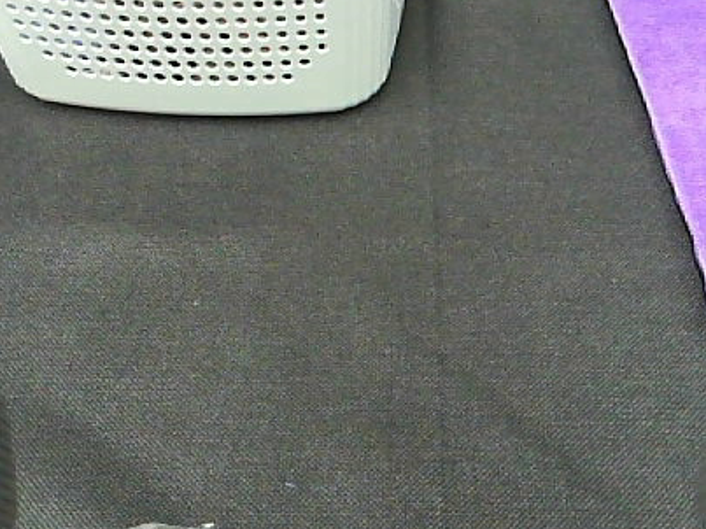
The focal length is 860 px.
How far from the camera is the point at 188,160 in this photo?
0.489m

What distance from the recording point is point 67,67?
47.8cm

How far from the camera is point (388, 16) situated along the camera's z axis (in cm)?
46.7

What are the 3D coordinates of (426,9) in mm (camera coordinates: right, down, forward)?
(49, -168, 564)

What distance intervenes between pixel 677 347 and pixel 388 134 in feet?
0.641

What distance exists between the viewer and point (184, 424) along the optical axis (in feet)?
1.282

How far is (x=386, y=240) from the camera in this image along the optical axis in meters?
0.450

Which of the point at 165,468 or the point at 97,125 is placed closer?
the point at 165,468

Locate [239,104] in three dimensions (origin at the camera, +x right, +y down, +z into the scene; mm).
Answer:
(-65, -92, 492)

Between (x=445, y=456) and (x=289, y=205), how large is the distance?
16.2cm

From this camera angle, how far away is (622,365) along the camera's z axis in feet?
1.323

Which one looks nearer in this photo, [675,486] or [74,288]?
[675,486]

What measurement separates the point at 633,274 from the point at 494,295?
71mm

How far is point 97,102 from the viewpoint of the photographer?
0.499 meters

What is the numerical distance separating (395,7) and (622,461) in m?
0.269

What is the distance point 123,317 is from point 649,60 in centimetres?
34.6

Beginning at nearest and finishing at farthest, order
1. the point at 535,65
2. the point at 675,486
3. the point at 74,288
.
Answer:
the point at 675,486 → the point at 74,288 → the point at 535,65

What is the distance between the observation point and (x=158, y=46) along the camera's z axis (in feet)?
1.505

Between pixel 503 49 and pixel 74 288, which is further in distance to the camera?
pixel 503 49

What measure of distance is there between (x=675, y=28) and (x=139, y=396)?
395mm

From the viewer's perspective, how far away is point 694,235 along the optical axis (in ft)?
1.460

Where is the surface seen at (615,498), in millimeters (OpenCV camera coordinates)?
(109, 97, 366)

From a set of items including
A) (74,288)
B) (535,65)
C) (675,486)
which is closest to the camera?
(675,486)
